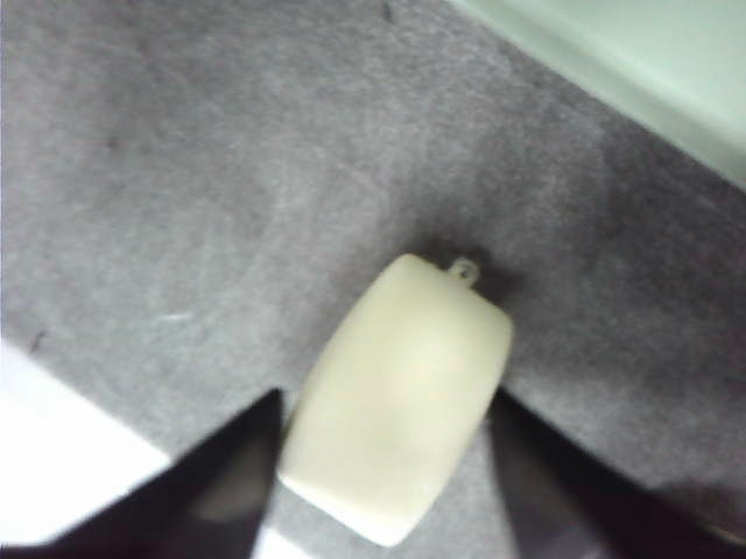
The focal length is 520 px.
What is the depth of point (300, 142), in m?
0.13
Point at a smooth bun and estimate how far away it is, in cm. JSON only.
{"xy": [402, 390], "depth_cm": 10.4}
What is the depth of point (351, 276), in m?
0.14
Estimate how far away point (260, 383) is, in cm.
14.7
